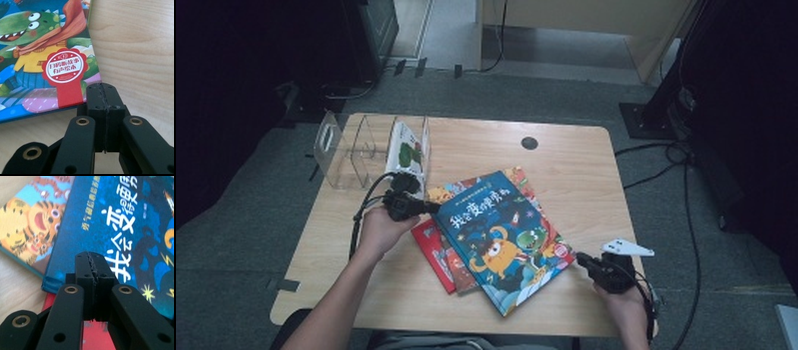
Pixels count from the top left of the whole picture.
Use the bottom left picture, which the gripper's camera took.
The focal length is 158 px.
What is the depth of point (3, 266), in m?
0.14
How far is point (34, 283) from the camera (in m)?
0.14
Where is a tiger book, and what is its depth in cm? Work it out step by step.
Location: (28, 223)
Edges: (0, 208), (58, 227)
Span in the image = √((58 − 0)² + (227 − 208)²) = 61 px
Real span ≈ 5.1 cm
Distance = focal length × real span / span in the image = 158 × 5.1 / 61 = 13.2 cm
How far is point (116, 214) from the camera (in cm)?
17.0
